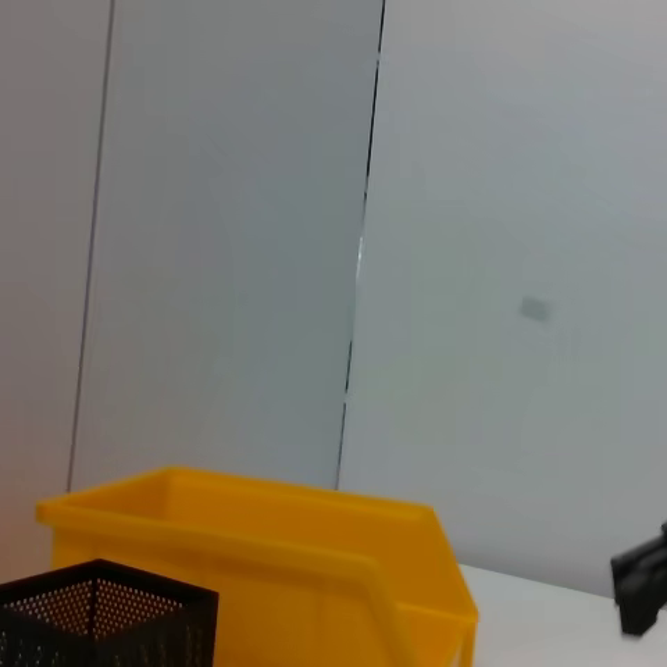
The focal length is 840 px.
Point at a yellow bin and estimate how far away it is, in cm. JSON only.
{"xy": [328, 577], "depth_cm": 39.9}
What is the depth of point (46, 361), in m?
0.540
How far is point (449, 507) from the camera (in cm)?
88.9
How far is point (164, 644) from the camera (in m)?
0.331
